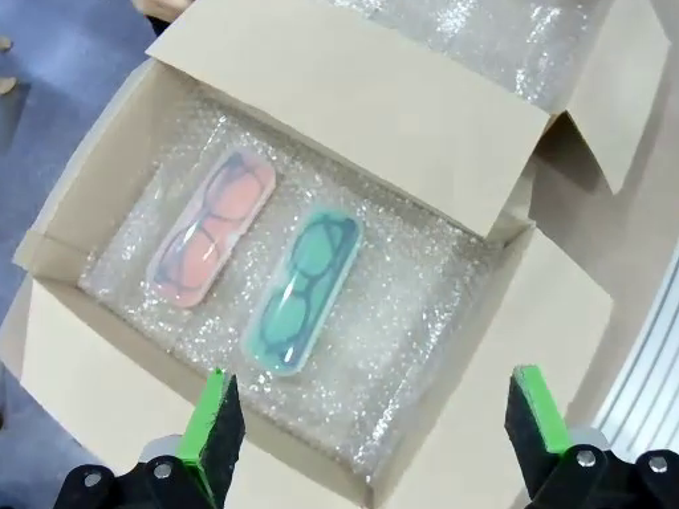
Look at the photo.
camera-to-point column 145, row 47 minus camera-to-point column 602, row 178 (centimetres)? Answer: 110.8cm.
Does point column 138, row 252 appear deeper in the image than point column 300, row 108? True or false? Answer: True.
Less than 70cm from the camera: is that where point column 196, row 195 is? True or false? Answer: True.
What depth would a depth sensor at the camera report for point column 219, row 73 (centimetres)? Answer: 41.8cm.
Estimate the camera's range to point column 661, row 255. Give it in centimetres. Answer: 43.3cm.
